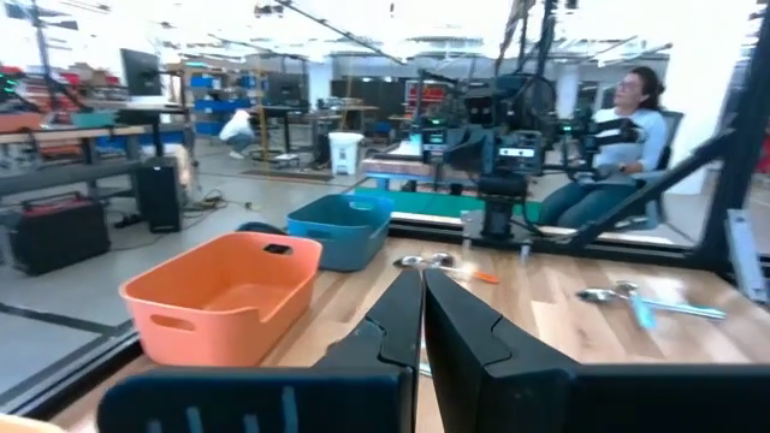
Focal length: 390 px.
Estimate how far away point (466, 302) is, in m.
0.082
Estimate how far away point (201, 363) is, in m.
0.369
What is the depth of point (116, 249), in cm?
279.4
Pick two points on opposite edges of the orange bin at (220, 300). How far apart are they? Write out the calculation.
Actual span ≈ 19.5 cm
Edge pixels: (124, 299), (311, 299)
Apparent span = 311 - 124 = 187 px
